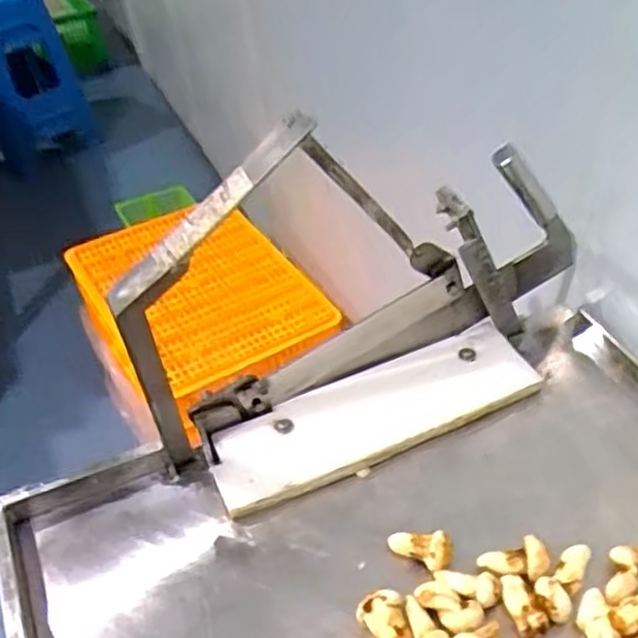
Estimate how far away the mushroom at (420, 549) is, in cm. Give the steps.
Endpoints: (388, 546), (452, 543)
Physical span ~ 5.2 cm
Apparent span = sqrt((452 - 388)**2 + (546 - 543)**2) = 64 px
Focal length ~ 730 px
Depth = focal length * physical span / apparent span = 730 * 5.2 / 64 = 59.3 cm
